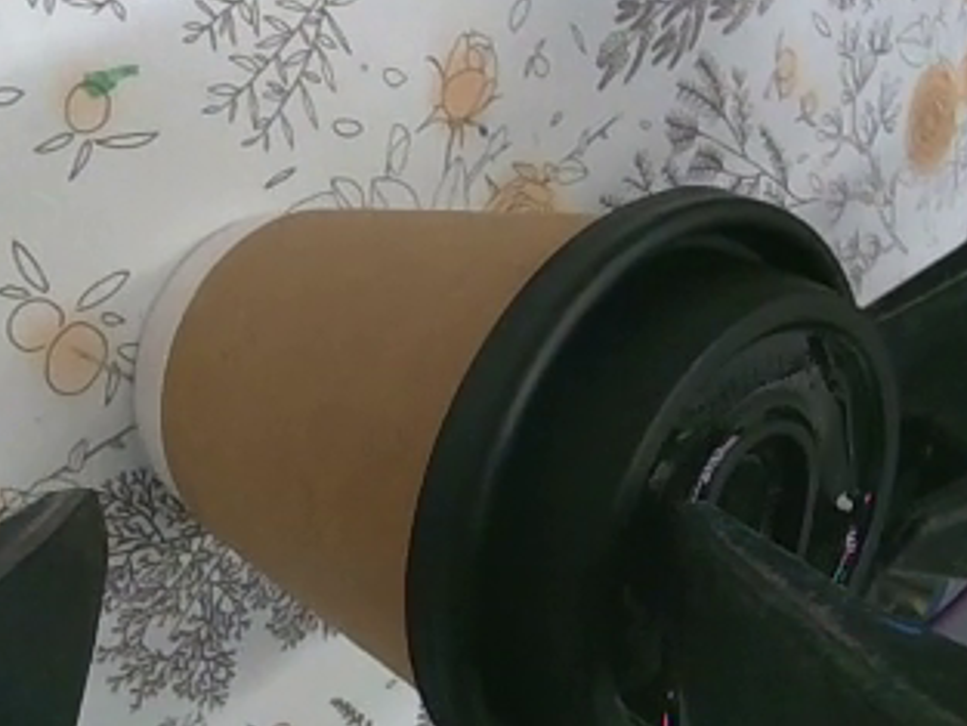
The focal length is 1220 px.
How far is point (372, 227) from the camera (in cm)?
19.5
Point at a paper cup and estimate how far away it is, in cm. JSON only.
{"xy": [430, 415], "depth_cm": 15.1}
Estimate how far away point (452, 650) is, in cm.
14.7
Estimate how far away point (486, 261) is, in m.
0.17
